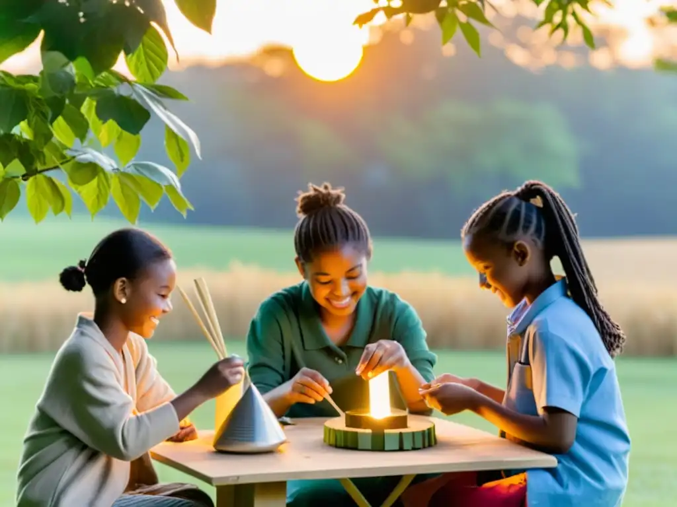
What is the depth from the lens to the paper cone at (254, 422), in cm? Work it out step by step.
Opposite edges: (214, 439), (286, 439)
True span parallel to the image plane ≈ 12.8 cm
Span in the image = 286 - 214 = 72 px
Focal length ≈ 2160 px
Distance from the camera = focal length · true span / span in the image = 2160 · 12.8 / 72 = 384.0 cm
